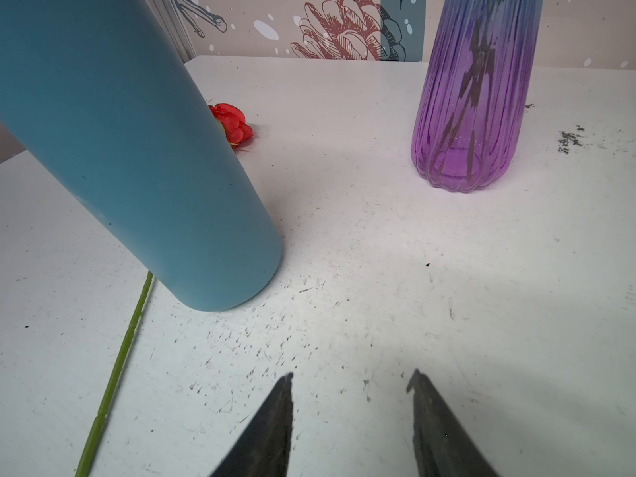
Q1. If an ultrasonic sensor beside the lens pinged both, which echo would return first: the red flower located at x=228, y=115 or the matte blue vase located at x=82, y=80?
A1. the matte blue vase

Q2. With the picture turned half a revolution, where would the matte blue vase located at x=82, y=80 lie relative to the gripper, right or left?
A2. right

